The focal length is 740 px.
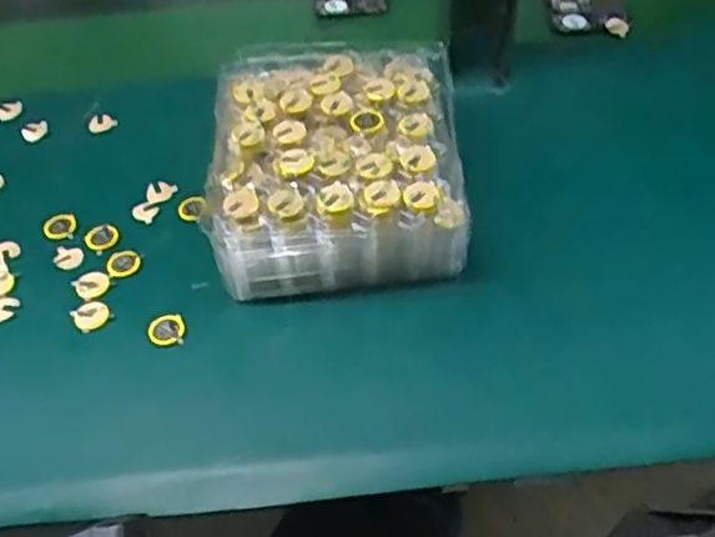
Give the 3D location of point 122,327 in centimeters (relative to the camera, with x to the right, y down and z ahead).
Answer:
(-13.9, 3.5, 43.8)

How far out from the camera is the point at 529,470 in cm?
36.2

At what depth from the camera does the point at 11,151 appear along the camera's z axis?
54.8 centimetres

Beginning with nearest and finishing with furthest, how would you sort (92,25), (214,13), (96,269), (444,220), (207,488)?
(207,488), (444,220), (96,269), (92,25), (214,13)

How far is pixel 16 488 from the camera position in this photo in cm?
37.4

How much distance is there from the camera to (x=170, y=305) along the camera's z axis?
44.3 centimetres

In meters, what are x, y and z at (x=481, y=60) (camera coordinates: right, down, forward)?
(0.092, -0.154, 0.551)

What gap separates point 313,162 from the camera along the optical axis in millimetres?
438

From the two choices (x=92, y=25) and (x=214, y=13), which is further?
(x=214, y=13)

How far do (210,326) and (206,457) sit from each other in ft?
0.27

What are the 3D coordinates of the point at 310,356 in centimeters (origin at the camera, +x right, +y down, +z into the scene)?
(-2.6, 4.9, 40.9)

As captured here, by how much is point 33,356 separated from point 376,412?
0.21 m

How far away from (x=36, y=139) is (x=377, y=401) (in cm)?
35.2

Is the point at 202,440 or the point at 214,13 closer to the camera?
the point at 202,440

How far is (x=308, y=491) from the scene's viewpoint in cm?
36.8

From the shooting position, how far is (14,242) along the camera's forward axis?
480 millimetres

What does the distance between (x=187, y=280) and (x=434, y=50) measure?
229 mm

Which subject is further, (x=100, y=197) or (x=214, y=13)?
(x=214, y=13)

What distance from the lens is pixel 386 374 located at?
398 millimetres

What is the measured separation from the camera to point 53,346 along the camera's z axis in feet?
1.43

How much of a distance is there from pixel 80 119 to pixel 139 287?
7.42 inches

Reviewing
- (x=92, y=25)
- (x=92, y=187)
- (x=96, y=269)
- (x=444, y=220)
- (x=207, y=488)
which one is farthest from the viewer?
(x=92, y=25)

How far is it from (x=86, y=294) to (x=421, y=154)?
0.22m
